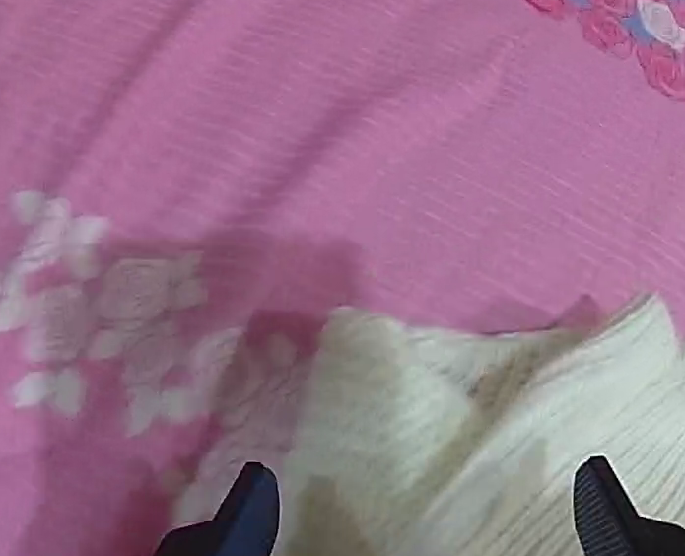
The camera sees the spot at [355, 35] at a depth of 0.227 meters.
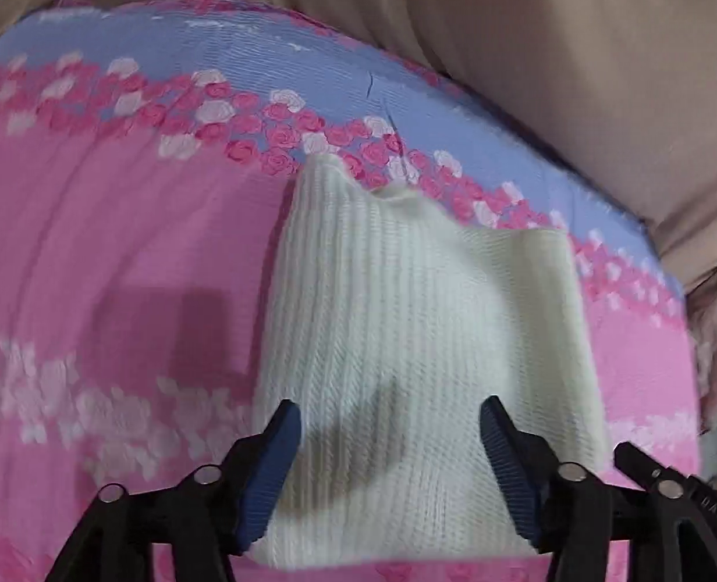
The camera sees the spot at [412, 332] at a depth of 0.192 meters.
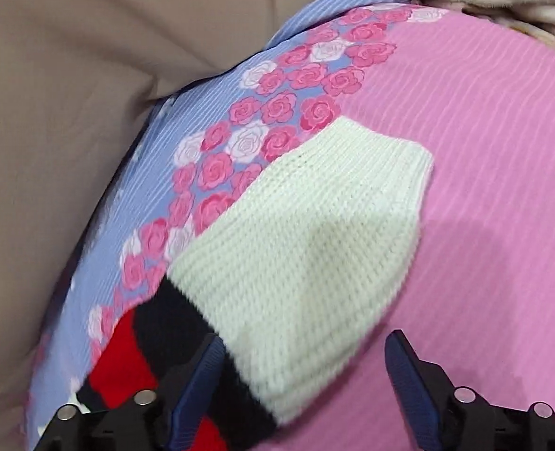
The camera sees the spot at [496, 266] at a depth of 0.075 meters.
